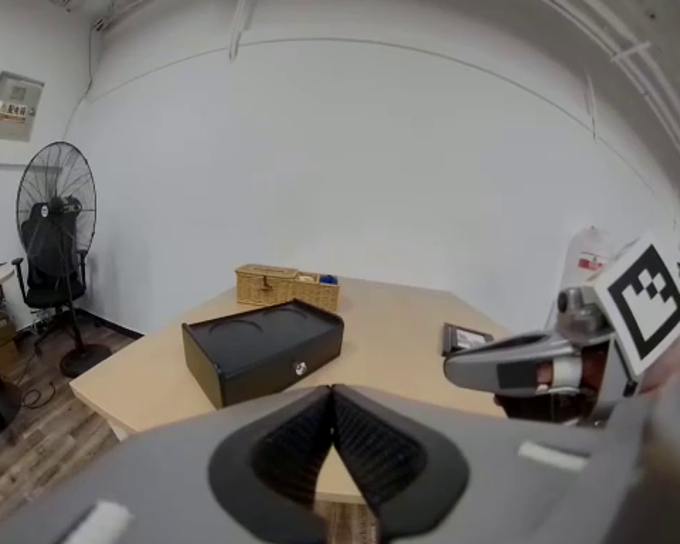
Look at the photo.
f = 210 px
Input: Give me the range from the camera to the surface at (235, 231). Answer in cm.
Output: 108.2 centimetres
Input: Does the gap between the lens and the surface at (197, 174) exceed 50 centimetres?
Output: yes
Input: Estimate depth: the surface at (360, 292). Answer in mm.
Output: 877 millimetres
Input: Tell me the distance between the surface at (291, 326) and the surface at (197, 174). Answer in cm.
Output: 120.0 centimetres
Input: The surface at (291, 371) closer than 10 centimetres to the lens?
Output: no
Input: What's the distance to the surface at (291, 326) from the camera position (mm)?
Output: 348 millimetres
